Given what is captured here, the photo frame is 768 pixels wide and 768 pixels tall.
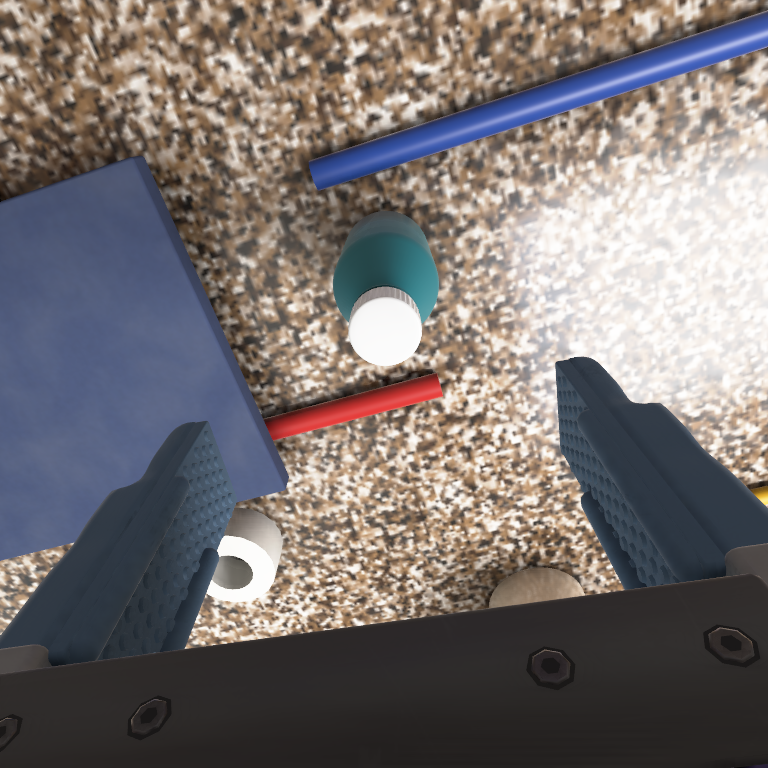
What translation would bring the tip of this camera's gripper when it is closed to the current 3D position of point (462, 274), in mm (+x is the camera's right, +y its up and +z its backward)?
(53, 89, -217)

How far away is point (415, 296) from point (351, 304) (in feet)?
0.100

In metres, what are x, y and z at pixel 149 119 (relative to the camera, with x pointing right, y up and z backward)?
(-0.143, 0.162, -0.332)

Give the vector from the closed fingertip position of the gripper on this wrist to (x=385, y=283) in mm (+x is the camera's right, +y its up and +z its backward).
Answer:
(0, 59, -89)

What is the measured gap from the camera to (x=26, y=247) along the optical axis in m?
0.326

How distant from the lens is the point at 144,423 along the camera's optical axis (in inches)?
14.91

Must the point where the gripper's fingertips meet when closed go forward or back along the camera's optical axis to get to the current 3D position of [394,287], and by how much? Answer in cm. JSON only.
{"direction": "forward", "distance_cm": 7.7}

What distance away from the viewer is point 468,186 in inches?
13.64

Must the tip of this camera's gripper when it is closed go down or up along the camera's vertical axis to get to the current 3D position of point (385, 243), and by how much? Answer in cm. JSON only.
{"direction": "up", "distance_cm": 8.3}

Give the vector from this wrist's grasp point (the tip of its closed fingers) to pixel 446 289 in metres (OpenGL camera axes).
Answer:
(0.042, 0.079, -0.222)

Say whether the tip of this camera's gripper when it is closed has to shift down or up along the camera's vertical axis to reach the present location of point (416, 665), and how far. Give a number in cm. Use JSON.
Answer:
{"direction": "down", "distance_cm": 1.6}

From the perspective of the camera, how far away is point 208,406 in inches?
14.68

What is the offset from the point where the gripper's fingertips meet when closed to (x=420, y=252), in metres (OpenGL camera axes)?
(0.018, 0.080, -0.117)

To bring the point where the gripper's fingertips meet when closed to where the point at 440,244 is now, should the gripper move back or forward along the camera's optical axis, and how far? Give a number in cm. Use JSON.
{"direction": "forward", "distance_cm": 20.9}

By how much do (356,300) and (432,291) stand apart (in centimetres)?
5.5

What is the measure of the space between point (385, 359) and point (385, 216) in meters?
0.135

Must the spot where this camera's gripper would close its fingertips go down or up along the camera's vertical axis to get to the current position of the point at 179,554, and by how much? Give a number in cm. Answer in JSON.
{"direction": "down", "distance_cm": 2.4}

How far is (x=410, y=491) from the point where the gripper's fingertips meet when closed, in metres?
0.303

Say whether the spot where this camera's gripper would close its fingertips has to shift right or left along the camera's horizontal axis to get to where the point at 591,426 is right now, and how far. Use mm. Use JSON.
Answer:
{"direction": "right", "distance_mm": 43}

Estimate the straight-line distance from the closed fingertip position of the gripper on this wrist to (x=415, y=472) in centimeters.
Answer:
29.2
